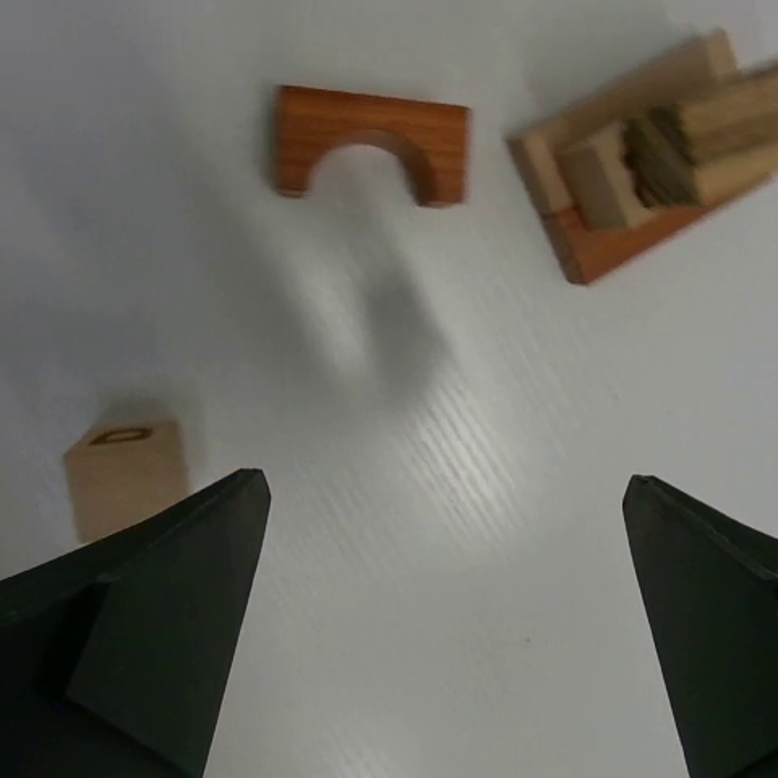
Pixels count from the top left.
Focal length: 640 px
- Fingertips to the reddish-brown arch block located at (x=316, y=120): how far? Use meters. No need to be exact.
- approx. 0.12 m
